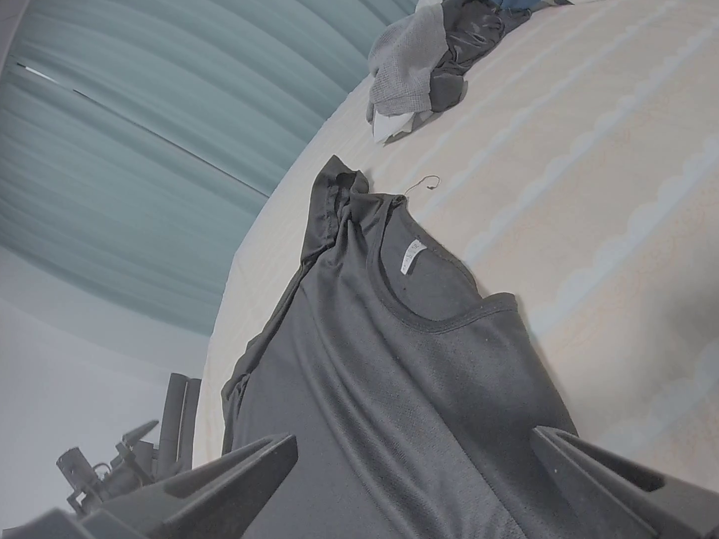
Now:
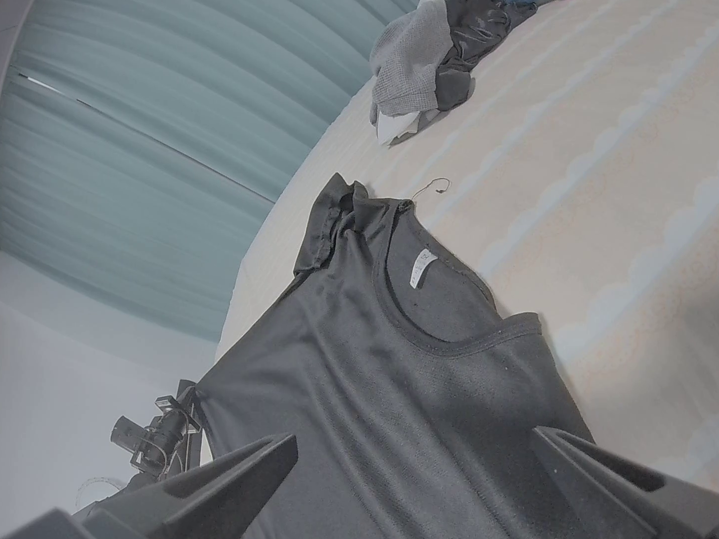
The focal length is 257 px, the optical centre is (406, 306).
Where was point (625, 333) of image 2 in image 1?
[590, 310]
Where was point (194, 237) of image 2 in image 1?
[188, 230]
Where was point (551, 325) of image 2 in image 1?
[525, 305]
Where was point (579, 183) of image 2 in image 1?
[554, 181]
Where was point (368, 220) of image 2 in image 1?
[364, 212]
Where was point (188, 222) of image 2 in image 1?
[182, 215]
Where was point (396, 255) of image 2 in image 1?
[389, 245]
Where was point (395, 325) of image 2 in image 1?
[388, 308]
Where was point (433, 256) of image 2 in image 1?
[423, 246]
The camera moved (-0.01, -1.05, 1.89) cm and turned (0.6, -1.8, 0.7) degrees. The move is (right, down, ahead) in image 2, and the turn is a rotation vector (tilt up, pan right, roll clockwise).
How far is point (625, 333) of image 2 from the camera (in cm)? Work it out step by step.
Same point in image 1: (590, 310)
Lens distortion: too large to triangulate
Depth by eye ≈ 9.4 cm
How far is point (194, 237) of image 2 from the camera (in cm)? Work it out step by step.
Same point in image 1: (188, 230)
Lens distortion: too large to triangulate
Depth by eye ≈ 141.7 cm
